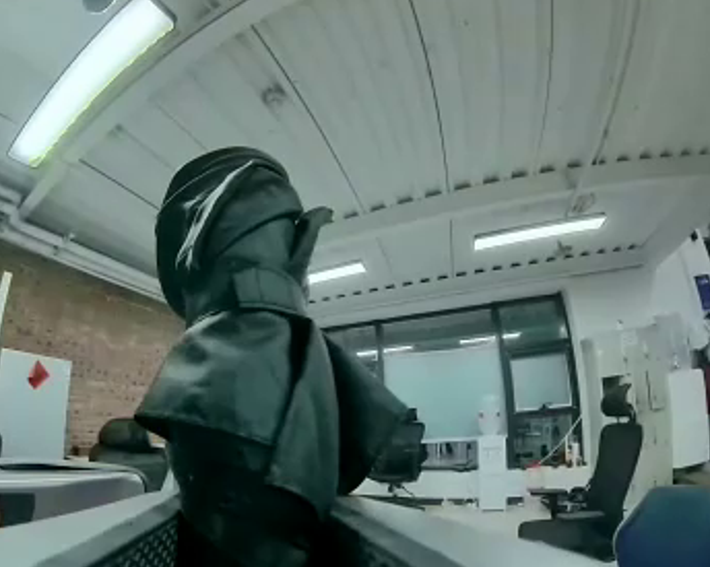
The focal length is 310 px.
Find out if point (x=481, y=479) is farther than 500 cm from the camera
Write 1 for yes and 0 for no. 0
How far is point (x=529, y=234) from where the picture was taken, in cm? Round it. 275 cm
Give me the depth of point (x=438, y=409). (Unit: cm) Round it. 424 cm
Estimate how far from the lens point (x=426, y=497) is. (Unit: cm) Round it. 354 cm
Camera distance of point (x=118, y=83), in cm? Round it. 120 cm
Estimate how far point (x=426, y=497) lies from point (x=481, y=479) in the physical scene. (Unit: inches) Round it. 30 in
